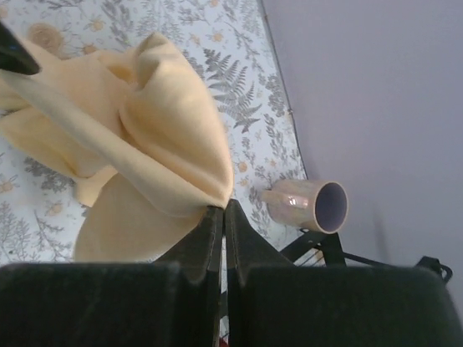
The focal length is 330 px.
With the gripper at the image centre, which of its sides is more likely to bump the cream cloth at (162, 156), right or left?
left

Which direction, left or right, would you tug the mug to get it farther from the middle of the image?
right

